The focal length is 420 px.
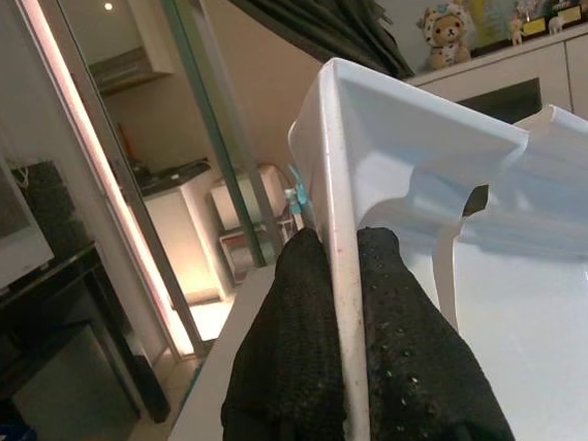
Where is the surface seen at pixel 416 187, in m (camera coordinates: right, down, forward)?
(0.033, -0.009, 0.112)

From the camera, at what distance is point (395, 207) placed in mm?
111

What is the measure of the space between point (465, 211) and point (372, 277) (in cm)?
8.0

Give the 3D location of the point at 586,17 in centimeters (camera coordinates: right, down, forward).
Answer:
(75.1, -52.3, 106.7)

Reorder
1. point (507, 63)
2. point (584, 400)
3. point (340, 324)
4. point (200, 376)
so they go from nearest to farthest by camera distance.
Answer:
1. point (340, 324)
2. point (584, 400)
3. point (200, 376)
4. point (507, 63)

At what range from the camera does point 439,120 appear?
0.09 m

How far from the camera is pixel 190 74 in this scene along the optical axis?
137.6 centimetres

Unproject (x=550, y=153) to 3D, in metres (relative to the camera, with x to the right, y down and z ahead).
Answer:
(0.071, -0.018, 0.114)

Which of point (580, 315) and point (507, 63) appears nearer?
point (580, 315)

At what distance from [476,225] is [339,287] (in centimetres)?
8.8

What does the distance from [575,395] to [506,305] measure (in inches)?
1.53

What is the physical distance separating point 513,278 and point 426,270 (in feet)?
0.14

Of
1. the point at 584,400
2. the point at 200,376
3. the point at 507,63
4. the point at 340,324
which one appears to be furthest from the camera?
the point at 507,63

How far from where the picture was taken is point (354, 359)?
0.06m

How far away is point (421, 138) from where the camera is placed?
100 mm

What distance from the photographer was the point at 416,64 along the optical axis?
120.5cm

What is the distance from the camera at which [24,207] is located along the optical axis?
1.06 metres

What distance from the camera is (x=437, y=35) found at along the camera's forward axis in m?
1.11

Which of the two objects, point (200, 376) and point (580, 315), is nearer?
point (580, 315)

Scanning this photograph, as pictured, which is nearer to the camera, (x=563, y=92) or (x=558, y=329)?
(x=558, y=329)

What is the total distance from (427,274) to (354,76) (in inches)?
2.72

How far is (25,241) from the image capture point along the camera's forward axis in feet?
3.43
